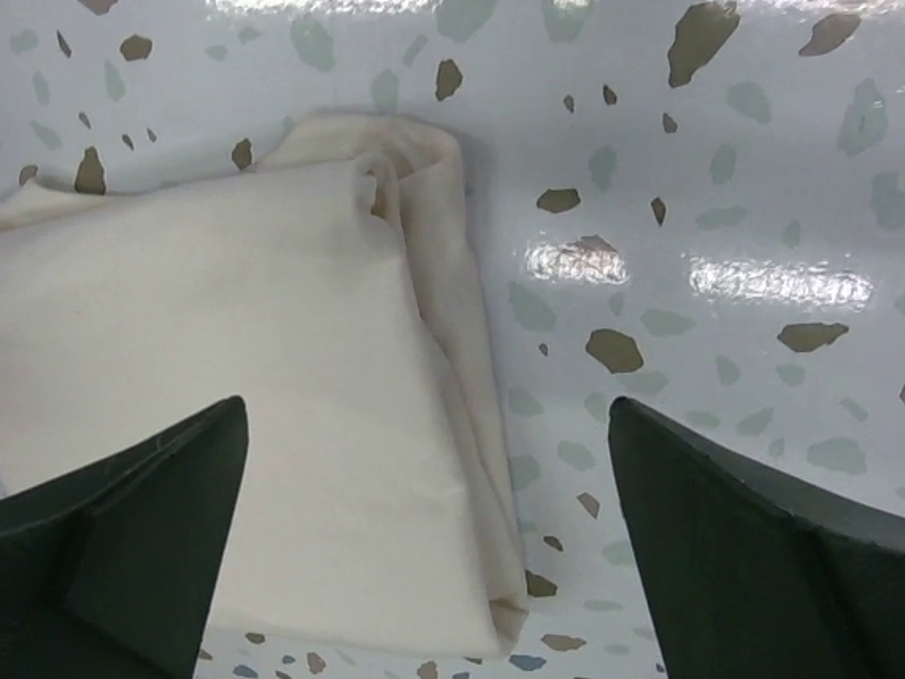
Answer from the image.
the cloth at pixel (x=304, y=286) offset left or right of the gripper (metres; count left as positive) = 0.041
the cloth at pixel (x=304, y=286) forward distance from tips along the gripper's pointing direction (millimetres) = 62
